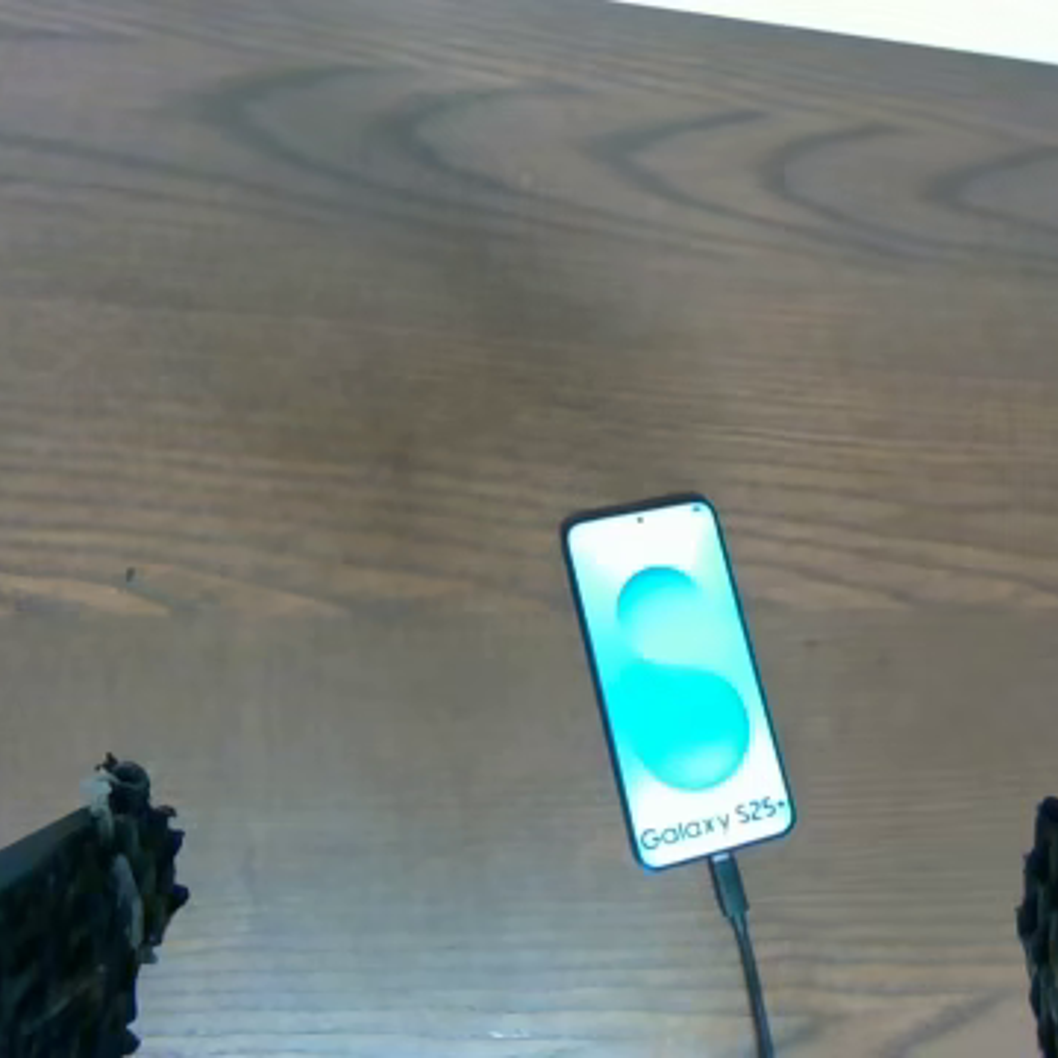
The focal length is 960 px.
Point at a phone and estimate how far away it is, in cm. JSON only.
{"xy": [697, 762], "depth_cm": 41.8}
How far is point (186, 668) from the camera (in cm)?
39.4
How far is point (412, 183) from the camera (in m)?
0.478
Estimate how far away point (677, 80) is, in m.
0.532
